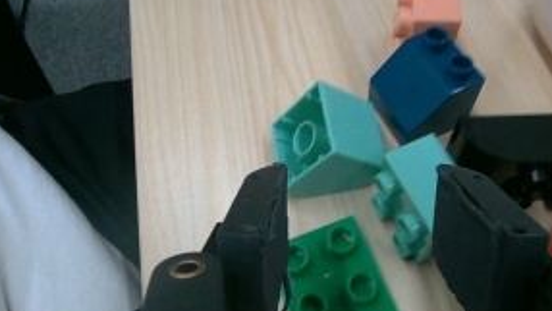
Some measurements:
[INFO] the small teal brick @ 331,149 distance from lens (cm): 15.2
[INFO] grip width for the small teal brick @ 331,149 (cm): 4.1
